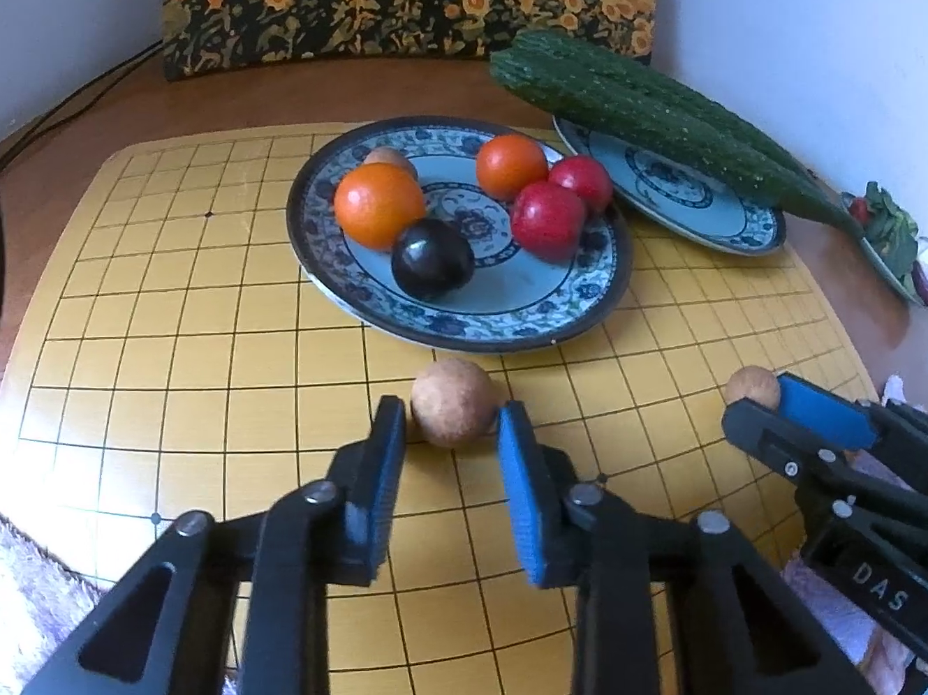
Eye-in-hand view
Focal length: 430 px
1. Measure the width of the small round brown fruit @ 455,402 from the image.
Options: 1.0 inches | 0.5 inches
1.0 inches
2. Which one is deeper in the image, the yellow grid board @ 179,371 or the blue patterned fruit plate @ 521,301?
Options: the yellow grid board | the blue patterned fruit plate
the blue patterned fruit plate
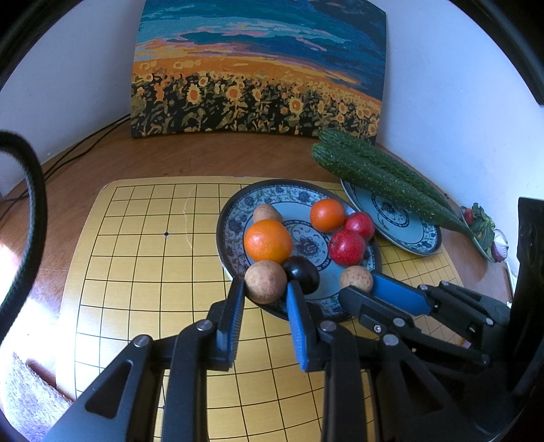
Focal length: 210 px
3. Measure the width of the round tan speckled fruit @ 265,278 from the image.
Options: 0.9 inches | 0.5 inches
0.9 inches
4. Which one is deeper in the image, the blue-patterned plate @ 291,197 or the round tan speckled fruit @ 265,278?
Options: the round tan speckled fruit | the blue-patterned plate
the blue-patterned plate
